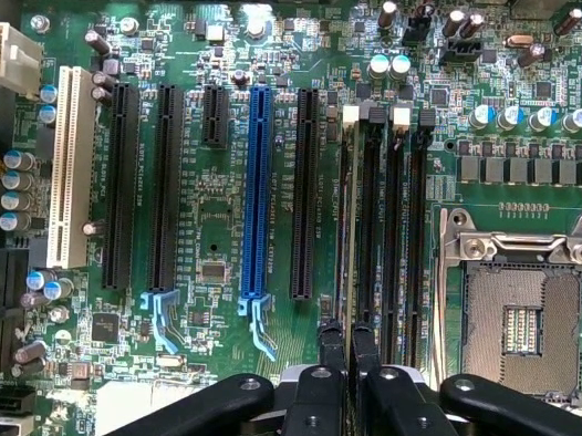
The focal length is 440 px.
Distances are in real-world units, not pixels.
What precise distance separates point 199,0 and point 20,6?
0.085 metres

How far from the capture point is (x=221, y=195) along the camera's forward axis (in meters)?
0.196

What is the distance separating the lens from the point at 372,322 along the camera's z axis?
18.5cm

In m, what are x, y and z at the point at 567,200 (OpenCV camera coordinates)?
(0.120, -0.007, 0.184)

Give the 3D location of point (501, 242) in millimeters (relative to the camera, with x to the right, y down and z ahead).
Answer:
(90, 11, 182)

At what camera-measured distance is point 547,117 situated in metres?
0.178

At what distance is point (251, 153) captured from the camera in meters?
0.187

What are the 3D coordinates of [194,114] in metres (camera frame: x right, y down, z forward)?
(-0.044, -0.047, 0.198)

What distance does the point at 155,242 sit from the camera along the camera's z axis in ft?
0.620

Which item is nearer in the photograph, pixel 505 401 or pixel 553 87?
pixel 505 401

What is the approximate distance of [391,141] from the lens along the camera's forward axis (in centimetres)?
18.4

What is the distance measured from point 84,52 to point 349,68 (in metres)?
0.121

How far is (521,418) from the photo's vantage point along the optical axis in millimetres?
86

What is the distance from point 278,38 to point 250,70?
0.019 meters

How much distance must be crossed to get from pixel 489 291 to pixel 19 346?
0.208 metres

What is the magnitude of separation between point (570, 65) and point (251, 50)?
142mm

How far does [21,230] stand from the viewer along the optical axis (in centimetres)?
20.1

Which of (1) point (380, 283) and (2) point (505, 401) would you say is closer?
(2) point (505, 401)

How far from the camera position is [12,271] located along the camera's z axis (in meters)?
0.191

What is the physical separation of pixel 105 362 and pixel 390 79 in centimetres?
17.9
